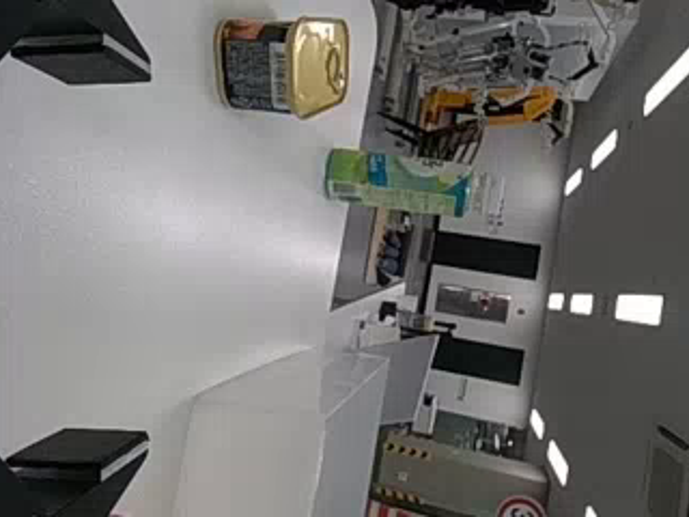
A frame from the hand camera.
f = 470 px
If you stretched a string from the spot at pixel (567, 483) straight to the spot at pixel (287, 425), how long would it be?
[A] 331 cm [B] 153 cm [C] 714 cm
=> [C]
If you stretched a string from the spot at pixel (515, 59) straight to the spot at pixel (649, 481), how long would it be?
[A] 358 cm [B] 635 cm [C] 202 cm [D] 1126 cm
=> [A]
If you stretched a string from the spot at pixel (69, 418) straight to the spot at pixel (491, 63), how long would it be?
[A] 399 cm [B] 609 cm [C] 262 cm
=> [A]
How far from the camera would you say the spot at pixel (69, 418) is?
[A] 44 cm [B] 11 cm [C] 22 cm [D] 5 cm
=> [C]
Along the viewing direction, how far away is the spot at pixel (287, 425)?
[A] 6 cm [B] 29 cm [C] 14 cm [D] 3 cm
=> [B]
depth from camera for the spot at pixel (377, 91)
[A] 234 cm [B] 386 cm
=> [B]
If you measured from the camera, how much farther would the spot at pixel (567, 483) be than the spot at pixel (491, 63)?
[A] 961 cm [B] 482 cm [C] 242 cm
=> [C]
